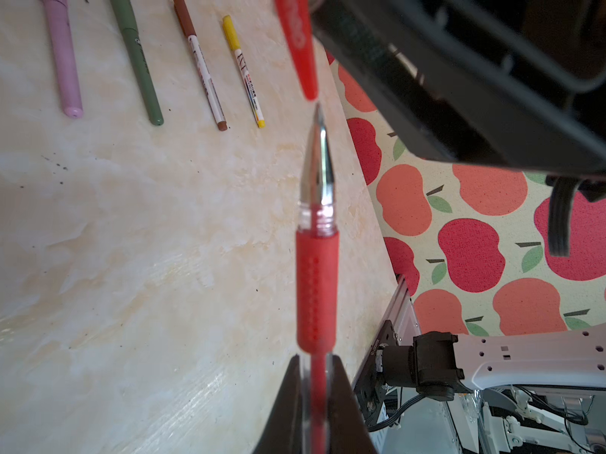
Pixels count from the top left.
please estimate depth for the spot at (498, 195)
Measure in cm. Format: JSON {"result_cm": 57.6}
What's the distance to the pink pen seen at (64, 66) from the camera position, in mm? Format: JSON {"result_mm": 190}
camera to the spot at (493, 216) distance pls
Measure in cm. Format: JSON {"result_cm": 59.0}
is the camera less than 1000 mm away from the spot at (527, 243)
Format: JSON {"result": true}
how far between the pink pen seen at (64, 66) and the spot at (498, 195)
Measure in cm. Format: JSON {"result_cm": 74.1}
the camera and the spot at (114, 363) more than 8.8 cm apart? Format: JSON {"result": true}
